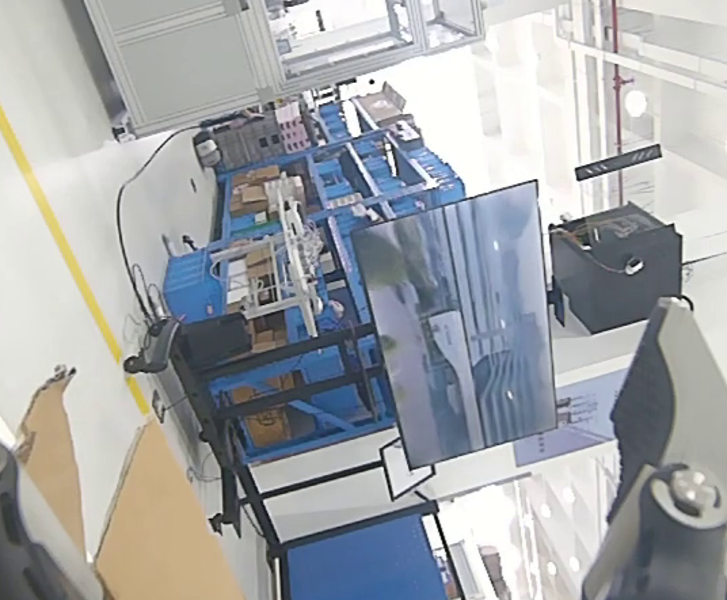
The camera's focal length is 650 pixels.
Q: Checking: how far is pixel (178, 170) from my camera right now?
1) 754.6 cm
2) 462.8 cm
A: 2
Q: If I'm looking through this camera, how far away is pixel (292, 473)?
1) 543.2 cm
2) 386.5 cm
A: 2
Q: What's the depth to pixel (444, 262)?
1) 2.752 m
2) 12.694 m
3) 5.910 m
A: 1
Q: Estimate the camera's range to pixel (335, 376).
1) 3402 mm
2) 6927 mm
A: 1
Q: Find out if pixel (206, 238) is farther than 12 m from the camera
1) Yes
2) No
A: 2
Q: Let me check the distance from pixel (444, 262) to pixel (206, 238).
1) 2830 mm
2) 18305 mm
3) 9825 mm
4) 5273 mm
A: 1
